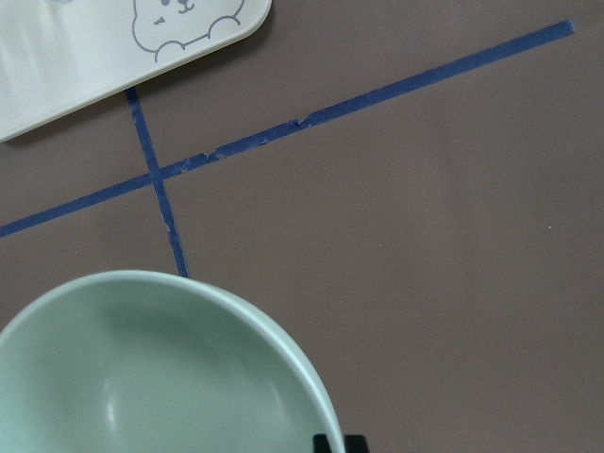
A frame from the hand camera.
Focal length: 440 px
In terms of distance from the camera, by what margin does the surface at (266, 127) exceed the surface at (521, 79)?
2 inches

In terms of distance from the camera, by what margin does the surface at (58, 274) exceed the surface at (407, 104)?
3 inches

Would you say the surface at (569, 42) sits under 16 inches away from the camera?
yes

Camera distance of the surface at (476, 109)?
12 inches

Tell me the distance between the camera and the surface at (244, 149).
14 inches

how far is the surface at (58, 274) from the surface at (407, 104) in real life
13 inches

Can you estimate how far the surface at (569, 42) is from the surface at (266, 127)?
9 inches

